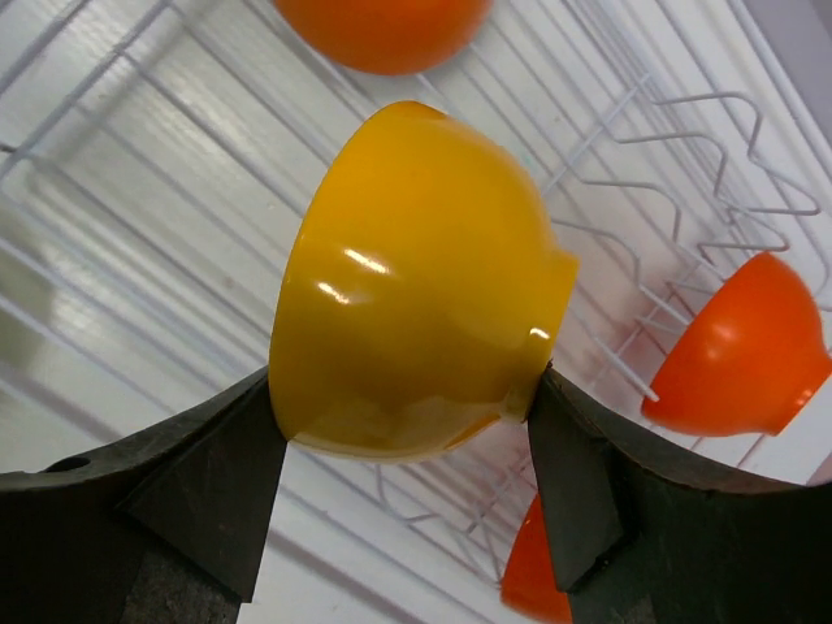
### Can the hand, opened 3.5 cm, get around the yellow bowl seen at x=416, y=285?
no

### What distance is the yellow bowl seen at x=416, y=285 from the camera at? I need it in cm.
11.2 cm

